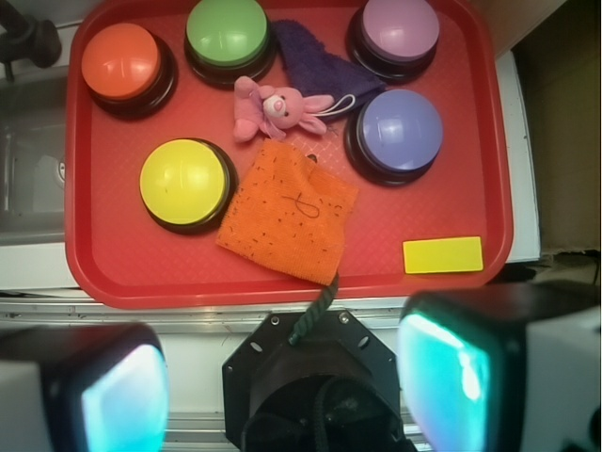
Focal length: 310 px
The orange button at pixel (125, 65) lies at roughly 24.8 cm from the camera.
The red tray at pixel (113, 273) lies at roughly 27.4 cm from the camera.
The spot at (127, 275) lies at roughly 27.5 cm from the camera.
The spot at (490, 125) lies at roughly 28.1 cm from the camera.
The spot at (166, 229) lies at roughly 27.7 cm from the camera.
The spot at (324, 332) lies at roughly 26.1 cm from the camera.
